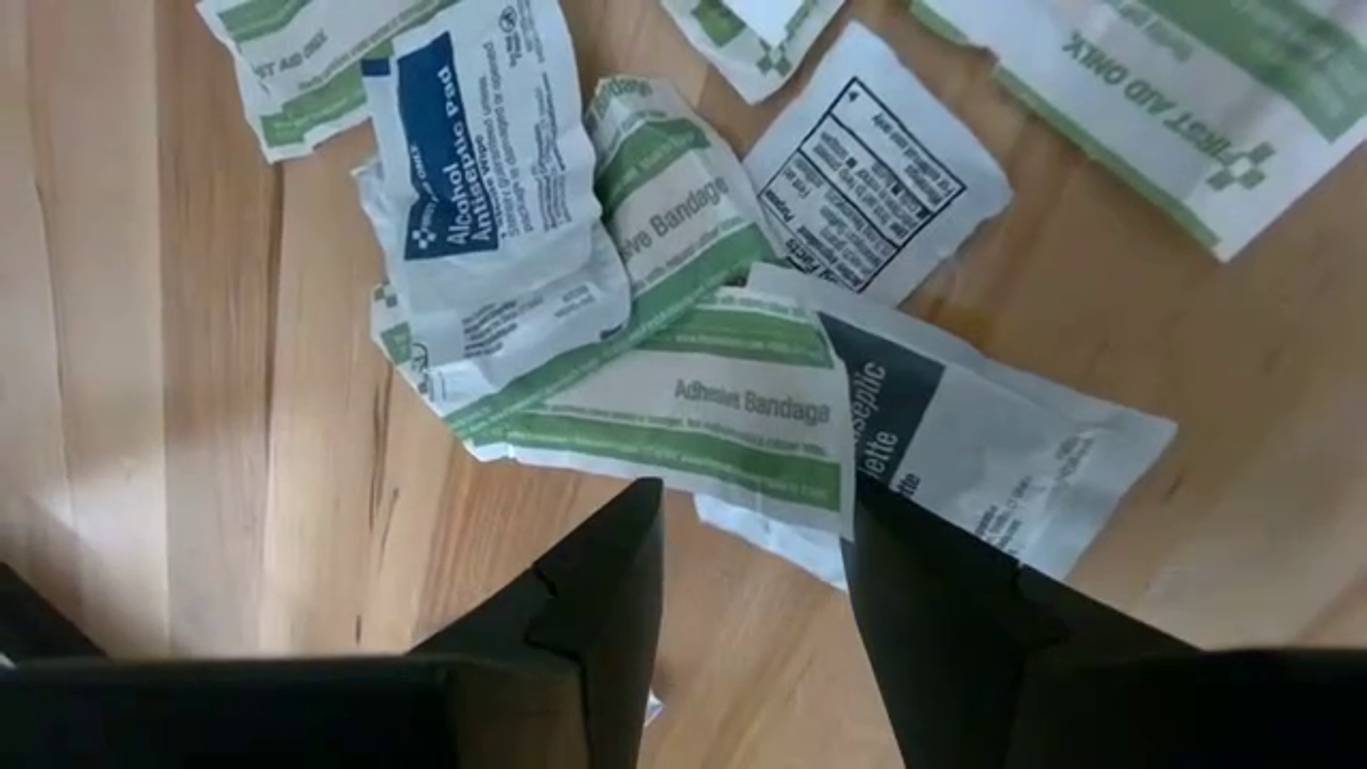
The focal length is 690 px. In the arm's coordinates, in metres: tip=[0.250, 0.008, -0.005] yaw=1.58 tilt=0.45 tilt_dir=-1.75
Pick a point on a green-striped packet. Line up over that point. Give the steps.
Green-striped packet: at (1203, 92)
Spot straight below the gripper: (766, 502)
Offset right in the picture ≈ 0.049 m
Offset up in the picture ≈ 0.059 m
Picture right, in the arm's axes = (cos(yaw), sin(yaw)) = (cos(1.58), sin(1.58)) = (-0.009, 1.000)
Picture up, in the arm's axes = (-sin(yaw), cos(yaw)) = (-1.000, -0.009)
Move = offset right * picture right + offset up * picture up = 0.049 * (-0.009, 1.000) + 0.059 * (-1.000, -0.009) = (-0.059, 0.048) m
New position = tip + move = (0.250, 0.008) + (-0.059, 0.048) = (0.191, 0.056) m
Distance to move = sqrt((-0.059)^2 + 0.048^2) = 0.076 m
Lined up before moving (within 0.02 m)? 0.076 >= 0.02, so no
